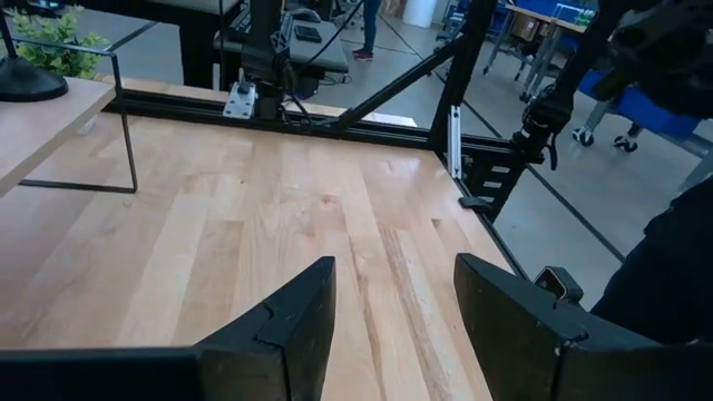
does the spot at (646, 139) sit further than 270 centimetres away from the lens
yep

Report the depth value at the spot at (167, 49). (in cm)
327.6

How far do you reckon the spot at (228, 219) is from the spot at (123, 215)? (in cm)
12.5

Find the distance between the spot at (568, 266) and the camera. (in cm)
205.5

